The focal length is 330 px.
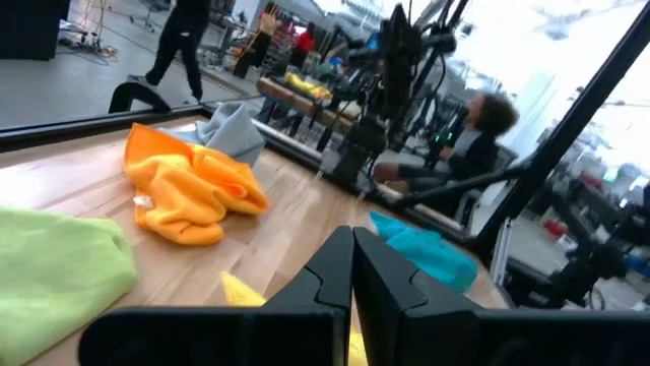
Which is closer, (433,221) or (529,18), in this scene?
(433,221)

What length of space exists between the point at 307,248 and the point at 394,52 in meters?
0.384

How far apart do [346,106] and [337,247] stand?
1.937 meters

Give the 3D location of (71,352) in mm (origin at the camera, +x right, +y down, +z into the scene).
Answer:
(-168, 109, 213)

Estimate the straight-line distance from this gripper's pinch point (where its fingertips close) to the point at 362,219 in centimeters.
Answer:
55.3

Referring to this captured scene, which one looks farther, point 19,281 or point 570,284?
point 570,284

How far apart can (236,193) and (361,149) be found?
394 mm

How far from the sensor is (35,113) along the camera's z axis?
214.3 centimetres

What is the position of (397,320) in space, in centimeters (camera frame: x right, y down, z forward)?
(1.3, 2.5, 6.1)

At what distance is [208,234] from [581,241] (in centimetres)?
85.3

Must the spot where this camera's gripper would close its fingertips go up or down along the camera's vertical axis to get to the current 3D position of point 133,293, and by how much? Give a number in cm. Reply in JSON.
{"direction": "down", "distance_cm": 7.2}

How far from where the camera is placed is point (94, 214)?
0.336 metres

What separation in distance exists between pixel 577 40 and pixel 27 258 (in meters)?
5.496

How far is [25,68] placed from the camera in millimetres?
2681

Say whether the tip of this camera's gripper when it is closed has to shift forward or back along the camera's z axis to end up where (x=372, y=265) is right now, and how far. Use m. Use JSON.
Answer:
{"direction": "back", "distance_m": 0.033}

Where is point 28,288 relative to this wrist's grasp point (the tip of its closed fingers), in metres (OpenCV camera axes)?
(-0.205, 0.048, 0.103)

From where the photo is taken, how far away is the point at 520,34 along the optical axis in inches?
169.23

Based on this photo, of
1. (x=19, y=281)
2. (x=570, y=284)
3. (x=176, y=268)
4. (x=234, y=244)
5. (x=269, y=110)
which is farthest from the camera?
(x=269, y=110)

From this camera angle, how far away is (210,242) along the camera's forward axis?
0.375m

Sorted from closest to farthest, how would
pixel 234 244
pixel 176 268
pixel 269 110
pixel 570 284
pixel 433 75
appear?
1. pixel 176 268
2. pixel 234 244
3. pixel 433 75
4. pixel 570 284
5. pixel 269 110

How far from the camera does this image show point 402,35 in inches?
23.07

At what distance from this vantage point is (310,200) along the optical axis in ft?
2.039

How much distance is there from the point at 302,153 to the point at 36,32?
11.084ft

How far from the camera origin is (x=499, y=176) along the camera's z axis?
72.1cm

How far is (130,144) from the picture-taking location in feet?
1.392

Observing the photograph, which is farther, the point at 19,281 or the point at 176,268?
the point at 176,268

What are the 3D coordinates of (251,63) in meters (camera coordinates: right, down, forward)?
(-1.185, -1.906, 5.119)
